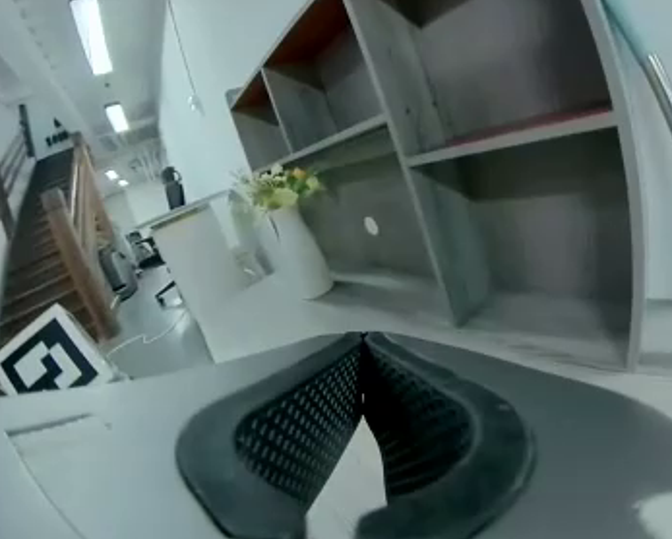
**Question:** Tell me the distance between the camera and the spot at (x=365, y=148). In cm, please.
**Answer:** about 56.2 centimetres

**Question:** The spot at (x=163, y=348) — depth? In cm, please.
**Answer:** about 200.3 centimetres

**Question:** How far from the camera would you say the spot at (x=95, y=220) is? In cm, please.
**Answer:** about 332.3 centimetres

